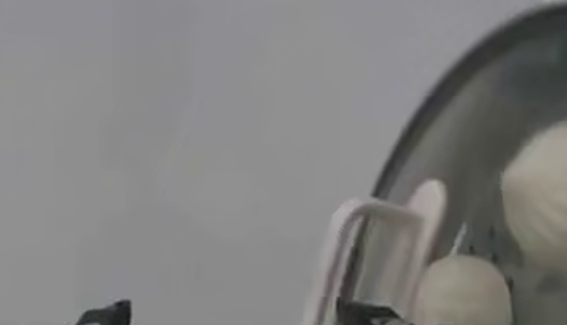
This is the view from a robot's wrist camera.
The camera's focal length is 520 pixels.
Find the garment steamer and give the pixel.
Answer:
not in this picture
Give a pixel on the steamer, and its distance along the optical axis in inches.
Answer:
(438, 131), 14.3 inches
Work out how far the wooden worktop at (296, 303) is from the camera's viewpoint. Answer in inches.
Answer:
no wooden worktop visible
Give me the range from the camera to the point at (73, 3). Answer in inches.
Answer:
22.4 inches
